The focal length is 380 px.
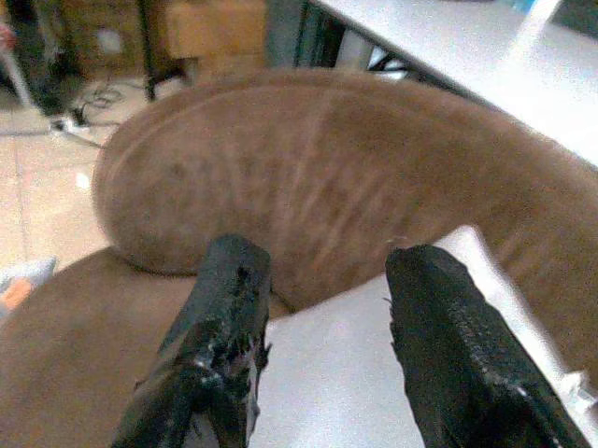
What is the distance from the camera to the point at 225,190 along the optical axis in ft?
1.896

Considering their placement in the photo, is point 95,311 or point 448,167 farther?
point 95,311

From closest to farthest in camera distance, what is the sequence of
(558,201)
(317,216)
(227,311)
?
(227,311) → (558,201) → (317,216)

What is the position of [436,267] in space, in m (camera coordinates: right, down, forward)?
(0.030, 0.010, 0.082)

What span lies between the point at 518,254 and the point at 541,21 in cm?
99.8

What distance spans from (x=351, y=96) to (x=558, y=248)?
30.5cm

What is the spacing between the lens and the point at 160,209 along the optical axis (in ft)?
1.935

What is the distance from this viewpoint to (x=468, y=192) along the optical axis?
45.9 centimetres

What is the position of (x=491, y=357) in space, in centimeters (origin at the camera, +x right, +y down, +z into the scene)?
(3.1, 2.2, 6.1)

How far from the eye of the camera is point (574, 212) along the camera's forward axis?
0.416 m

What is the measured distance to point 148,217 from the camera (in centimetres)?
59.3

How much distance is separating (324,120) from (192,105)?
19.9 centimetres

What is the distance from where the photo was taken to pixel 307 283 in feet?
1.949

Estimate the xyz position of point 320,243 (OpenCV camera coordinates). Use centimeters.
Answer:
(3.2, 3.5, 55.9)

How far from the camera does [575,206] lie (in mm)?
418

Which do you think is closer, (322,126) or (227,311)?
(227,311)

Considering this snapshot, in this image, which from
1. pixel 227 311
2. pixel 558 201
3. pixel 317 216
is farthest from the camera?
pixel 317 216

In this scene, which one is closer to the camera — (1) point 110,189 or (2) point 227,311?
(2) point 227,311

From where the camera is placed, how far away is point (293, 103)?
0.531m

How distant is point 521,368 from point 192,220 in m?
0.583

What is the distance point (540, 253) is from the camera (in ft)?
1.375

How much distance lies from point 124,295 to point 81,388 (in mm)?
154

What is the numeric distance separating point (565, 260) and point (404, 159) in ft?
0.689
